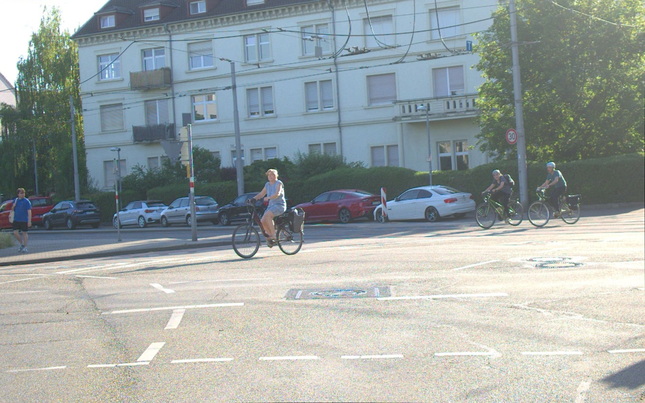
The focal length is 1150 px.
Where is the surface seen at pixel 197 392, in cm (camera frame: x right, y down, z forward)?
(-88, 139, 824)

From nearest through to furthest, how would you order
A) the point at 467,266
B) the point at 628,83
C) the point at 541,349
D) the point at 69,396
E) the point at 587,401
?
the point at 587,401 < the point at 69,396 < the point at 541,349 < the point at 467,266 < the point at 628,83

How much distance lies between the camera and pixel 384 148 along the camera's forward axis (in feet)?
232

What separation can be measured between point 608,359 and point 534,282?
550 centimetres

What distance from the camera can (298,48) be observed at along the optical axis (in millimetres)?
73421

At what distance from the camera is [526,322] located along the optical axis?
37.0 ft

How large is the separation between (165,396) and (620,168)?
37421 mm

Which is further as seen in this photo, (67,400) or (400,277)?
(400,277)

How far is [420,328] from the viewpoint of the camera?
436 inches

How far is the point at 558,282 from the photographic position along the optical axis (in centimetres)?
1482

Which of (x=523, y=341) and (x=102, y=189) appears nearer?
(x=523, y=341)

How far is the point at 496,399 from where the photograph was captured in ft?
25.5

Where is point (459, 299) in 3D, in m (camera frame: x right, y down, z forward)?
(1.60, 1.16, 13.23)

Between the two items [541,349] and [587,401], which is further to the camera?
[541,349]

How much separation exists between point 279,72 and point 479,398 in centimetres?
6707

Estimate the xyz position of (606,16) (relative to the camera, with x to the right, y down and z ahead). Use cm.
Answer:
(1250, -782, 5021)

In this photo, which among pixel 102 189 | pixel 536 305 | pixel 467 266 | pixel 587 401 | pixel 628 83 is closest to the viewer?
pixel 587 401

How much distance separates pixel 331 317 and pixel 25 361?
3389 millimetres

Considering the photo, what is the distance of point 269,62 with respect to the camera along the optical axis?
245ft

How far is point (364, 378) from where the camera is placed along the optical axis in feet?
28.1

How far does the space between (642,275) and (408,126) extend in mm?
52990

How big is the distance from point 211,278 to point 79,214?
5084 cm

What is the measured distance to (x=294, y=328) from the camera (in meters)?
11.2
